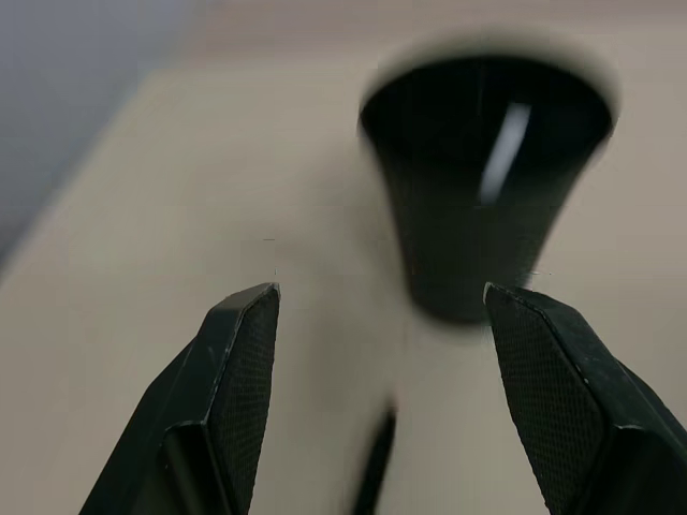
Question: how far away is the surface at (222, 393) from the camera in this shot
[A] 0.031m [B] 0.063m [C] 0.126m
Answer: B

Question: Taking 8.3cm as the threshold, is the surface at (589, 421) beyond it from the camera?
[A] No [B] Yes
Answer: A

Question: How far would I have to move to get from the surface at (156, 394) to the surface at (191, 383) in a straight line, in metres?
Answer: 0.006m

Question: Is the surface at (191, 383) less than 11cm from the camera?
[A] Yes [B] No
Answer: A

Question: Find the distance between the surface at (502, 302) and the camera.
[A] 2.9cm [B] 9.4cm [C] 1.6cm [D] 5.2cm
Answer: B

